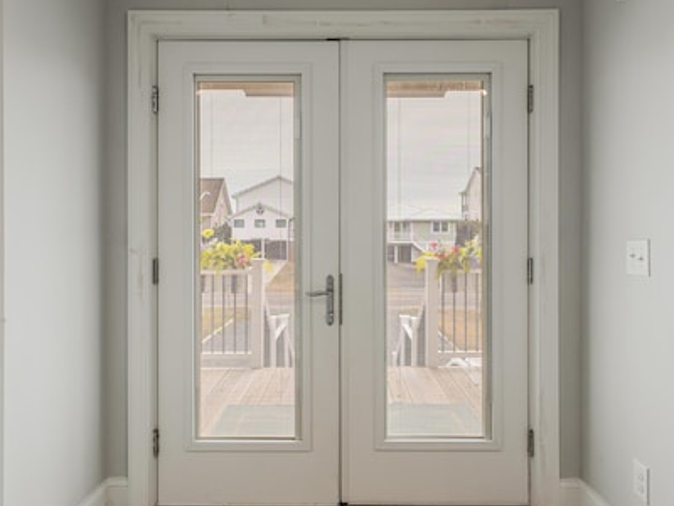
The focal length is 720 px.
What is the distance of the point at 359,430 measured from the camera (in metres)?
3.18

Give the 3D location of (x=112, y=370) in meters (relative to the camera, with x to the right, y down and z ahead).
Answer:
(-0.97, 0.50, 3.09)

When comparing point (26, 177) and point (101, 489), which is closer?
point (26, 177)

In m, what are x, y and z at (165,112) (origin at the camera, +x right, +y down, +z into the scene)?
(-0.74, -0.61, 3.13)

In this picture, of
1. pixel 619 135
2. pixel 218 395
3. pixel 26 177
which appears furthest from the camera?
pixel 218 395

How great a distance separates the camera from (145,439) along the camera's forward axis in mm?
3084

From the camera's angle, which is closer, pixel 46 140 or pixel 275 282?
pixel 46 140

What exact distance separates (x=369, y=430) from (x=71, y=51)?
197 cm

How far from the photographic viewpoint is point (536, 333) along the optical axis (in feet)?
10.3

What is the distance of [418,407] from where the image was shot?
3.21 m

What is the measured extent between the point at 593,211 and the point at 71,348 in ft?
6.97

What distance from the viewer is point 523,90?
10.4 ft

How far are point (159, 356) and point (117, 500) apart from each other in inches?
24.8

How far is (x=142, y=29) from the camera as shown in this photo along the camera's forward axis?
10.1 ft

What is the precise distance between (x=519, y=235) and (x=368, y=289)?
70 cm

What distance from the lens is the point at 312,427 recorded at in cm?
318

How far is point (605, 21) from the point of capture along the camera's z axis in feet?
9.38

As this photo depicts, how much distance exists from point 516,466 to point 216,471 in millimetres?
1320

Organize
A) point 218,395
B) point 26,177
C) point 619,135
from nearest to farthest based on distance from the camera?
point 26,177 < point 619,135 < point 218,395

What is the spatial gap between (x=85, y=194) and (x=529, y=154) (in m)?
1.87

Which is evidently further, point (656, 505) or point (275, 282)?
point (275, 282)

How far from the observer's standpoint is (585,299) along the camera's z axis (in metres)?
3.07

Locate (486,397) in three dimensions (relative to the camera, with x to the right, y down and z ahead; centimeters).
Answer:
(66, 64, 322)
